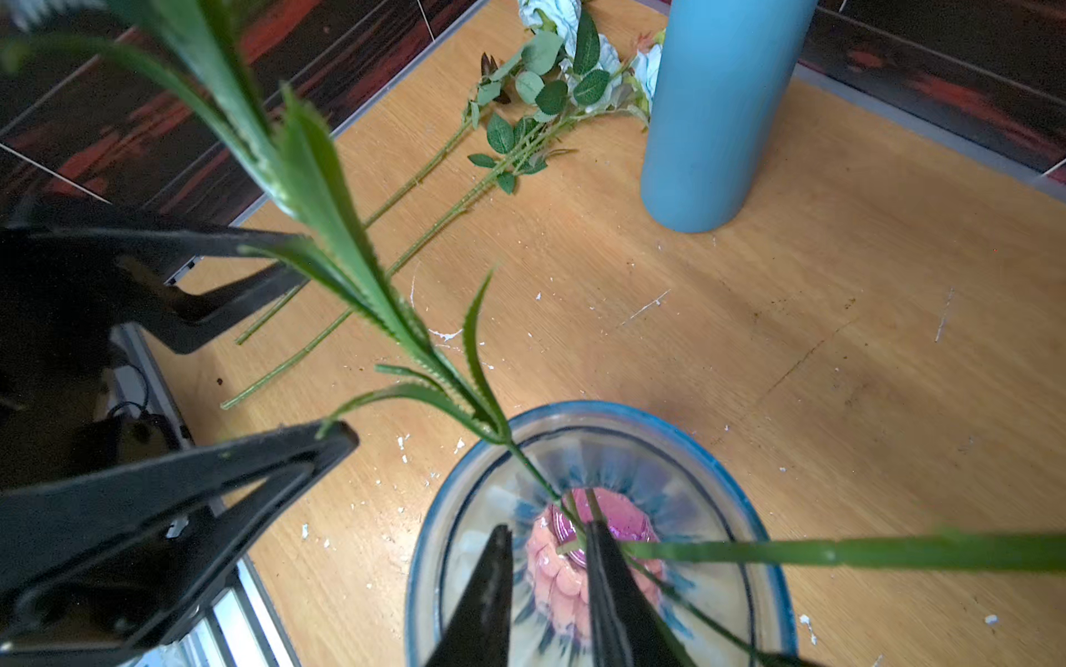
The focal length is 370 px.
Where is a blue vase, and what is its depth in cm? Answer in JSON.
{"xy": [730, 49], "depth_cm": 22.4}
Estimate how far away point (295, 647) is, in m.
0.31
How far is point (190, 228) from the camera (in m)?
0.14
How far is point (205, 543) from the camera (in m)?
0.11
